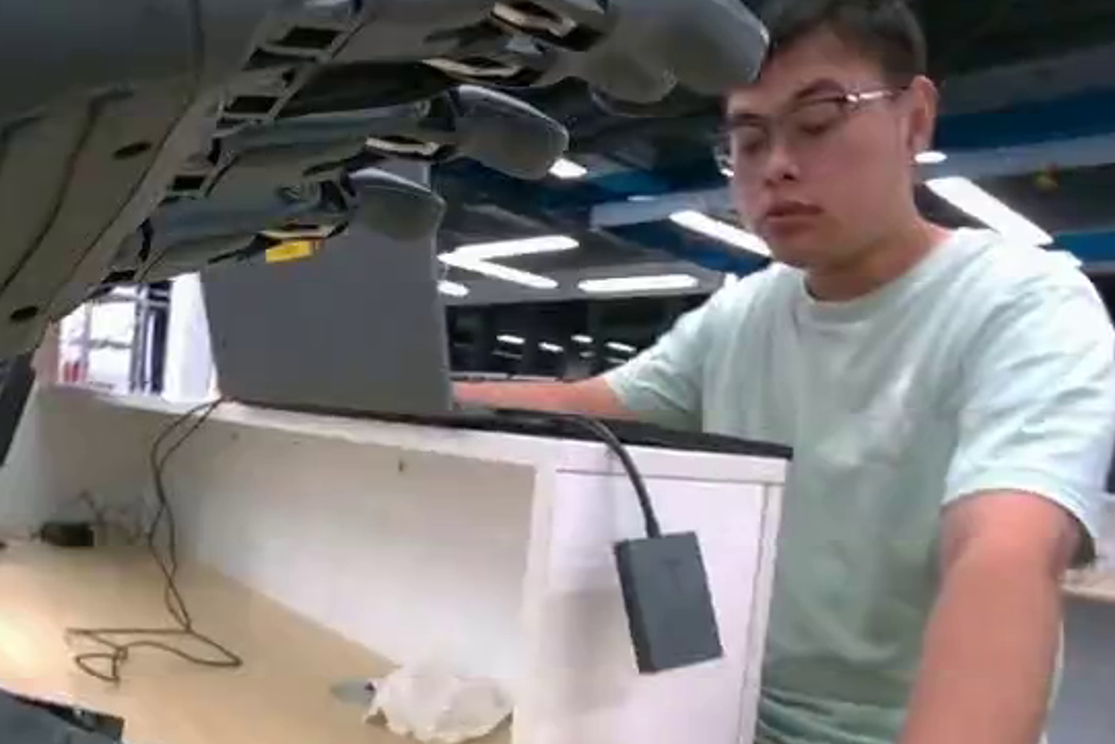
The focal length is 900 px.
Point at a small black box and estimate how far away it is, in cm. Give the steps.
Position in the image: (664, 582)
Endpoints: (655, 539), (682, 666)
Apparent size = sqrt((682 - 655)**2 + (666 - 539)**2) = 130 px
True size ~ 6.4 cm
Depth = focal length * true size / apparent size = 900 * 6.4 / 130 = 44.3 cm
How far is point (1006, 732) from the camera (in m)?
0.514
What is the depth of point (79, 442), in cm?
145.5
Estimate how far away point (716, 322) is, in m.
0.937
